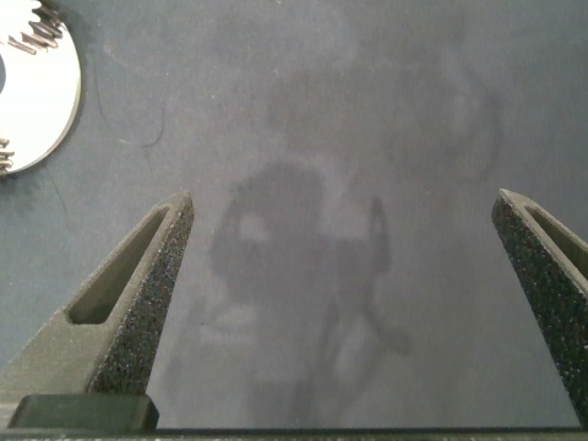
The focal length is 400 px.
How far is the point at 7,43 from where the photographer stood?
25.2 centimetres

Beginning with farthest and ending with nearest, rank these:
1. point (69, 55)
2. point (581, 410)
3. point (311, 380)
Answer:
point (311, 380) → point (69, 55) → point (581, 410)

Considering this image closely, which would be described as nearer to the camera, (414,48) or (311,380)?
(414,48)

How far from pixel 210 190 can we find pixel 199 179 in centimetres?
1.1

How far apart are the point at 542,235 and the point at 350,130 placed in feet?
0.657

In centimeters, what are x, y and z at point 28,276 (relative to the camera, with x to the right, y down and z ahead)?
(-19.1, 4.0, 29.1)

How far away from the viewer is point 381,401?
1.020 ft

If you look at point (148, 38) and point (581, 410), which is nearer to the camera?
point (581, 410)

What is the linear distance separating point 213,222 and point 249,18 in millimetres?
143

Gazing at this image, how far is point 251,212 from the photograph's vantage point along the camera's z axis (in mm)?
289

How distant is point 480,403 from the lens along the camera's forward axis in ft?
1.029

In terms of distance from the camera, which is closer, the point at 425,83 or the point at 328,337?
the point at 425,83

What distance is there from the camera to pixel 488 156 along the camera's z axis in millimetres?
288

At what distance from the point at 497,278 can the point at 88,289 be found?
29.5cm

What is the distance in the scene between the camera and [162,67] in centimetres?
27.5

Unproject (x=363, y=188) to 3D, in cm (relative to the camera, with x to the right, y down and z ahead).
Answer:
(5.1, -2.4, 28.9)

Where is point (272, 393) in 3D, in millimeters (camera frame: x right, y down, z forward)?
(-16, 134, 308)

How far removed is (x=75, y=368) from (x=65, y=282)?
25.7 cm

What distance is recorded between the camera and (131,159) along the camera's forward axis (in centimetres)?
28.2

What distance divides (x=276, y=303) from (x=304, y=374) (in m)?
0.061

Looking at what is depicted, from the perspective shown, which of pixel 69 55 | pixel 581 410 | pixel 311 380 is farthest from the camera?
pixel 311 380

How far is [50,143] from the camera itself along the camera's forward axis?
27.5 centimetres

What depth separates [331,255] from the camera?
11.60 inches
